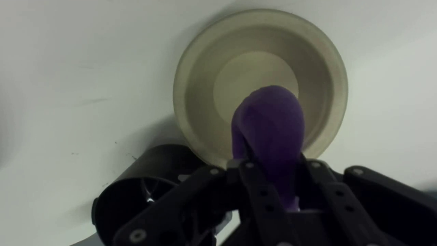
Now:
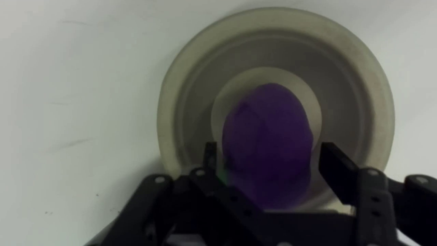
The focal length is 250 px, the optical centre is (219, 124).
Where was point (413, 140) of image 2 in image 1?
[360, 121]
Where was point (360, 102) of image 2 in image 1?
[324, 92]
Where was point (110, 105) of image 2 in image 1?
[129, 72]
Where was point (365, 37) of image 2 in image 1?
[338, 40]
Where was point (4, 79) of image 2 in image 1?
[36, 40]
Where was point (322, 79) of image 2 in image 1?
[301, 70]
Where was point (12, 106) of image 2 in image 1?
[43, 65]
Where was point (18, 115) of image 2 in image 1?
[49, 73]
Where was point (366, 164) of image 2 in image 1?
[321, 137]
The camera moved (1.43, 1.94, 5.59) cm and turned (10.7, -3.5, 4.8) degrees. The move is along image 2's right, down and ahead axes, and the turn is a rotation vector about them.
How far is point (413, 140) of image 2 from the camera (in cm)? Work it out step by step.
In image 1: (360, 121)
Lens distortion: small
Without the rotation = (360, 121) rotated by (-10.7, 3.5, -4.8) degrees = (384, 156)
Parallax in x = 384 - 413 = -29 px
Pixels from centre = 384 - 219 = 165 px
Depth = (focal length × move right - pixels from centre × move ahead) / parallax = (250 × 1.43 - 165 × 5.59) / (-29) = (357.5 - 922.35) / (-29) = -564.85 / (-29) = 19.5 cm
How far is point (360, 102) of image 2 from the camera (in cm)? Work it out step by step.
In image 1: (324, 92)
Lens distortion: small
Without the rotation = (324, 92) rotated by (-10.7, 3.5, -4.8) degrees = (340, 129)
Parallax in y = 129 - 102 = 27 px
Pixels from centre = 129 - 124 = 5 px
Depth = (focal length × move down - pixels from centre × move ahead) / parallax = (250 × 1.94 - 5 × 5.59) / 27 = (485 - 27.95) / 27 = 457.05 / 27 = 16.9 cm
